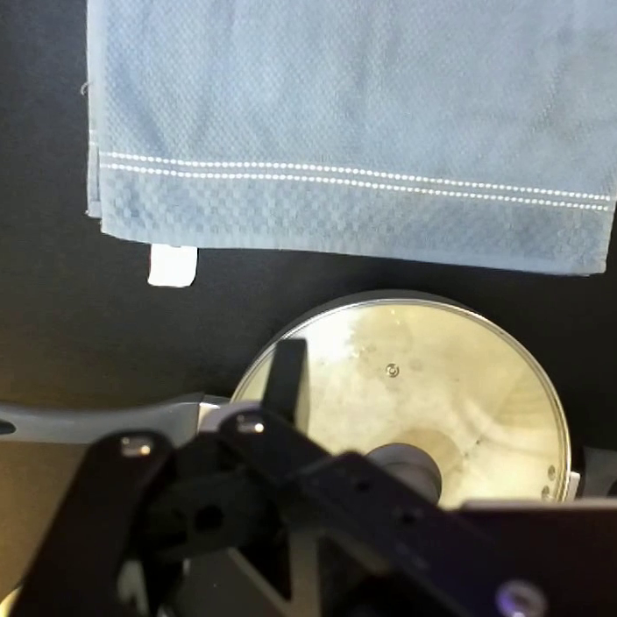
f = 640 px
Prompt: If a hand at the photo's centre reaches for the lid, does it go left or right? Answer in JSON.
Response: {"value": "right"}

Prompt: Claim one: the lid sits left of the white tag at (172,265). Claim two: the lid sits right of the white tag at (172,265). Which claim is true, the second claim or the first claim? Answer in JSON.
Response: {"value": "the second claim"}

Prompt: In top-left-origin pixel coordinates, is the y of the lid minus the y of the white tag at (172,265) negative or positive? Answer in JSON.
Response: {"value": "positive"}

